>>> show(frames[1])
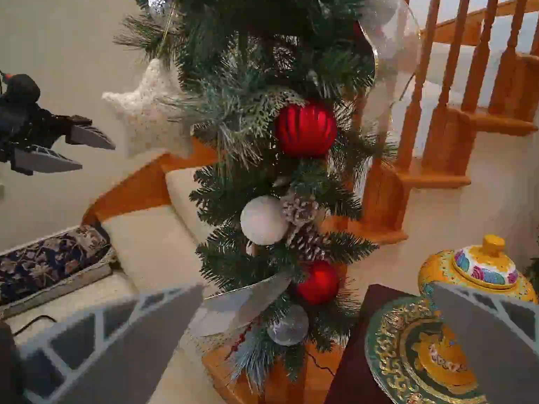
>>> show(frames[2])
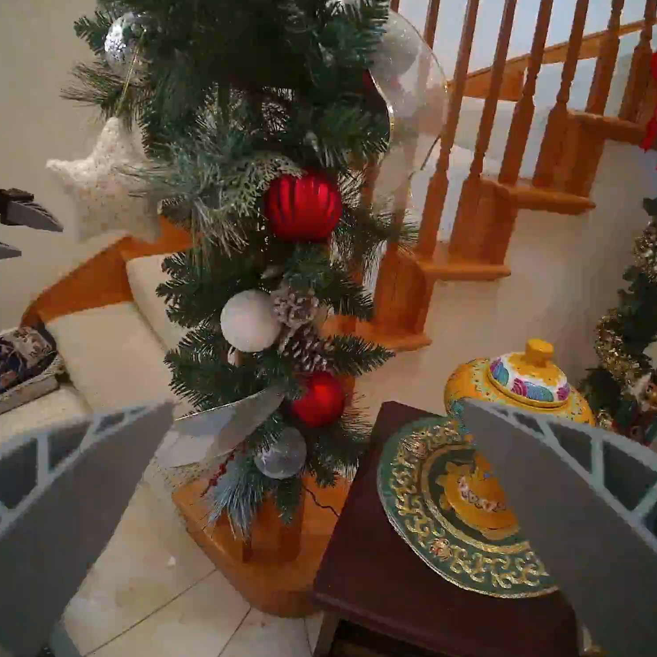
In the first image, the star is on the left.
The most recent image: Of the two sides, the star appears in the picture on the left.
